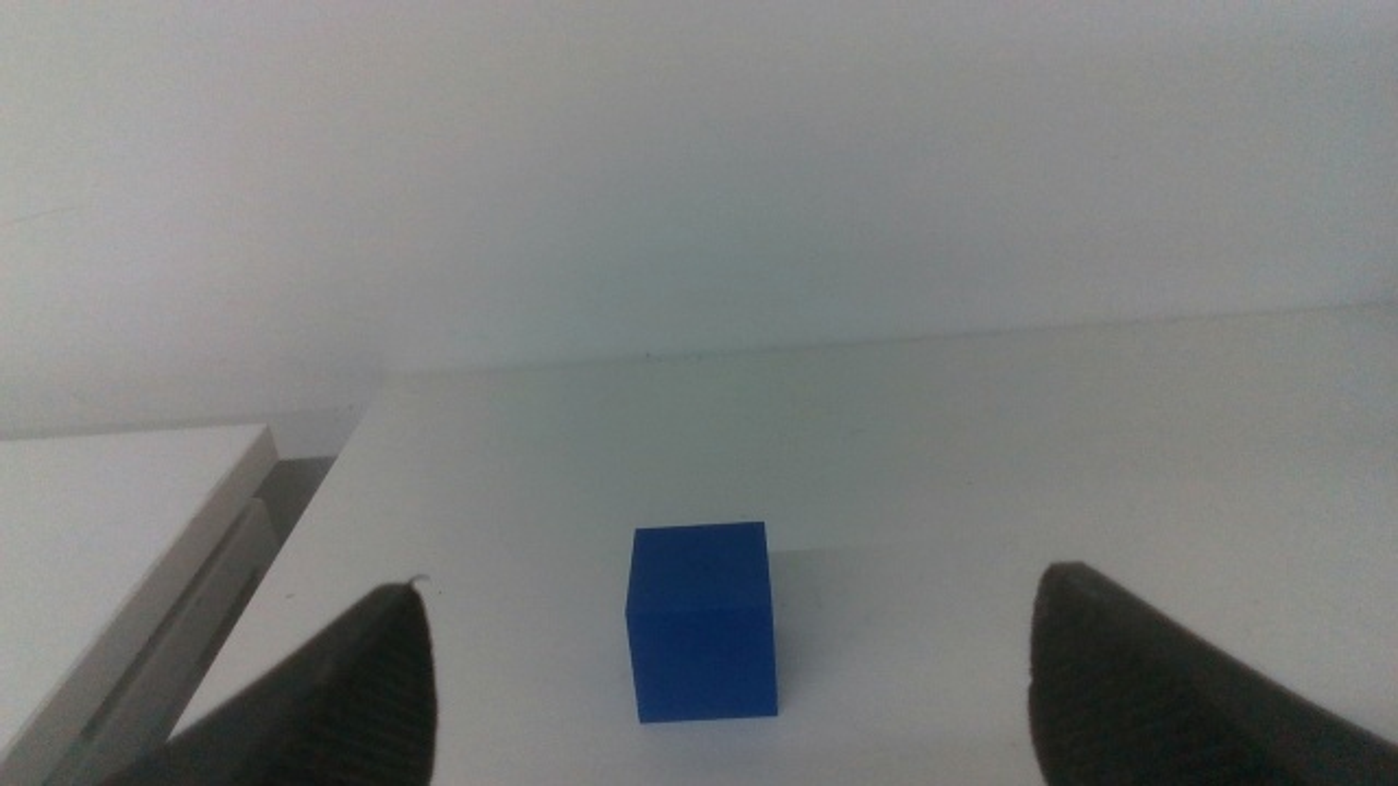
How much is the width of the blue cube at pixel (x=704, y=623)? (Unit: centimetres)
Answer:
roughly 4.9 centimetres
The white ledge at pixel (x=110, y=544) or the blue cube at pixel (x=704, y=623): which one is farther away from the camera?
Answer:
I'd go with the white ledge.
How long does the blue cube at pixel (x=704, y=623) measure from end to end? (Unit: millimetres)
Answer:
70 millimetres, roughly.
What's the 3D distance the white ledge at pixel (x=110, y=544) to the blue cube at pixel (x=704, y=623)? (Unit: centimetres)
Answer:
The distance is about 32.8 centimetres.
